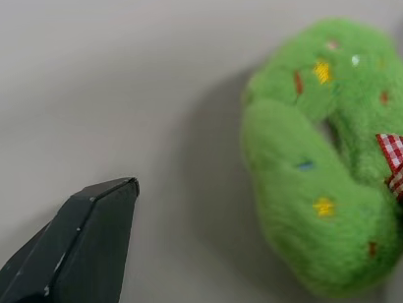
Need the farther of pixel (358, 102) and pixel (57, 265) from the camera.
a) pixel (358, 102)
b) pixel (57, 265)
a
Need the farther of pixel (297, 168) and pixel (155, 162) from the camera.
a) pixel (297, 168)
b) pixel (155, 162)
b
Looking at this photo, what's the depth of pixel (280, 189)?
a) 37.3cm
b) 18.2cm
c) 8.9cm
c
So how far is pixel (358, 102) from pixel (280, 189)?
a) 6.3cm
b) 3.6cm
b
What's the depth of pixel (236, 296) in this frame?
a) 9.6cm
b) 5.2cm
a
